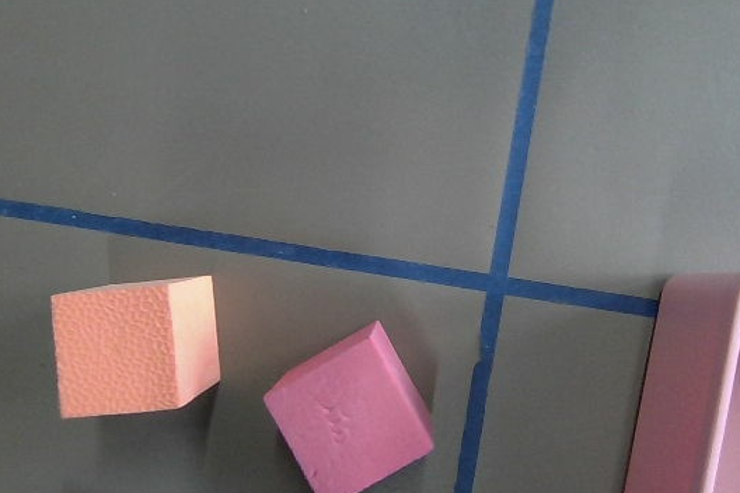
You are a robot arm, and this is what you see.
[request] gripper aperture needed for the block at (136, 342)?
[reply] 0.081 m
